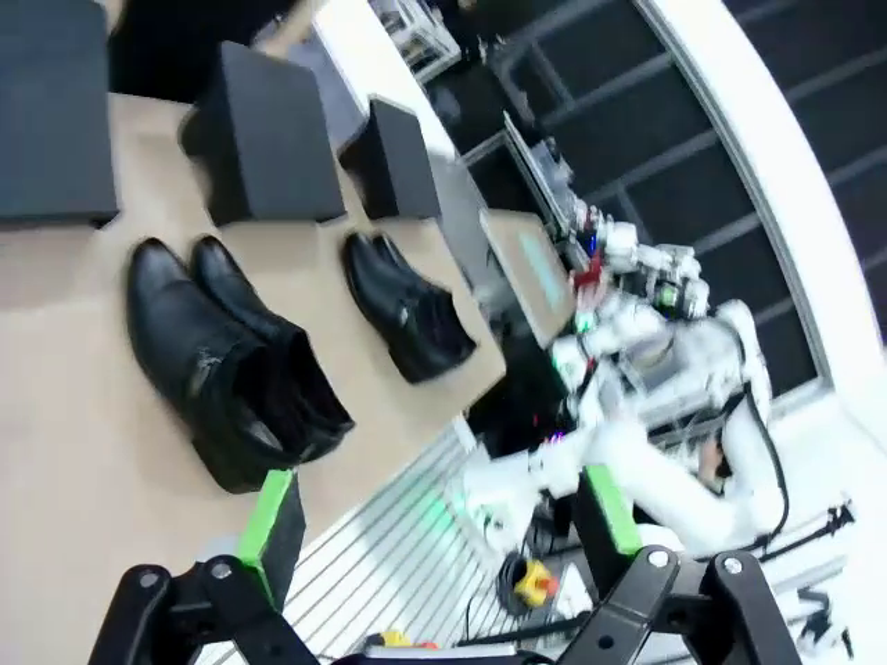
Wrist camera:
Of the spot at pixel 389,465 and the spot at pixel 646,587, the spot at pixel 389,465 is lower.
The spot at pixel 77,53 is 10.0 centimetres above the work surface.
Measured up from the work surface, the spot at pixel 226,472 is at 2.2 centimetres.
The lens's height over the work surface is 41.1 centimetres.
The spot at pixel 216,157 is 3.9 centimetres above the work surface.
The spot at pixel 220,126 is 6.4 centimetres above the work surface.
